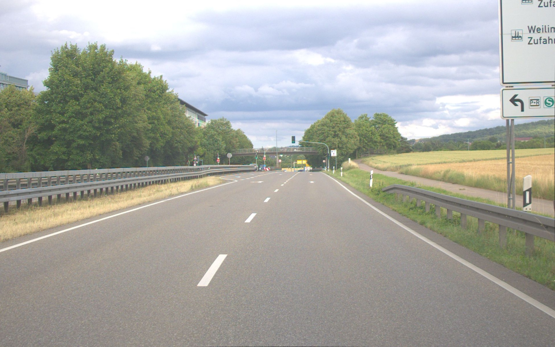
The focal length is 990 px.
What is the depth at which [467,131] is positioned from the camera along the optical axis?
1959 centimetres

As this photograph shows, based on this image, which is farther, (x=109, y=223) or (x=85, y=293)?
(x=109, y=223)

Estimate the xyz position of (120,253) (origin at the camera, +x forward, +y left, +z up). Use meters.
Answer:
(15.49, 2.43, -1.30)

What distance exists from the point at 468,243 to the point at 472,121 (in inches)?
116

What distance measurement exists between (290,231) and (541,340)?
472 inches

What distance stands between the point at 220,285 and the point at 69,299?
206 centimetres

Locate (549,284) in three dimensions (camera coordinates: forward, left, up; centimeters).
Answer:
(1220, -338, -141)

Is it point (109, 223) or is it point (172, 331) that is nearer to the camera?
point (172, 331)

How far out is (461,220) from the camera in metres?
23.0

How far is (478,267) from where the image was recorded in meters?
13.7

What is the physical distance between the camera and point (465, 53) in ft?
64.2

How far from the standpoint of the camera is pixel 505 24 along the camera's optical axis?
839 inches

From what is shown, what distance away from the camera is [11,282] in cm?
1198

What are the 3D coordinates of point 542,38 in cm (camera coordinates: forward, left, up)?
(1924, -518, 253)

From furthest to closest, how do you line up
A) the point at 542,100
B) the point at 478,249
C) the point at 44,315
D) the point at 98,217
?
the point at 98,217
the point at 542,100
the point at 478,249
the point at 44,315

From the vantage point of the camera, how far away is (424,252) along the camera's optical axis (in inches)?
624

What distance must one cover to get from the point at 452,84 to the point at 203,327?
38.7 feet

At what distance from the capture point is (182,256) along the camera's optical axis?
49.8 ft

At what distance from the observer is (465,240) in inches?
714

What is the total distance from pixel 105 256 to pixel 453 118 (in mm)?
7999

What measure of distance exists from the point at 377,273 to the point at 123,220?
11.4 metres

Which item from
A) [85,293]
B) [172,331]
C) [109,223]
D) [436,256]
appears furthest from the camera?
[109,223]

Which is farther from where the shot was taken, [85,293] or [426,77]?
[426,77]
